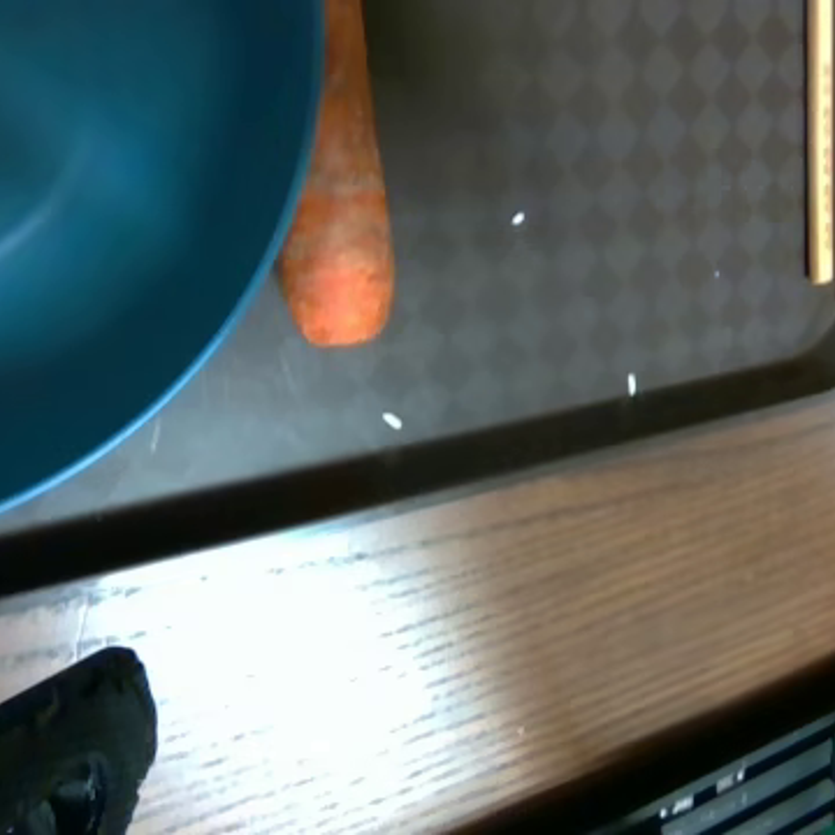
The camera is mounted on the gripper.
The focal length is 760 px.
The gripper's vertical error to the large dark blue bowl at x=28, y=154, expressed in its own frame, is 0.052 m up.
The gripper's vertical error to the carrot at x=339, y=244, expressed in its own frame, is 0.032 m up.
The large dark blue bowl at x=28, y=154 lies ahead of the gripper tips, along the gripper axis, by 0.107 m.
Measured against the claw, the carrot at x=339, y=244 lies left.
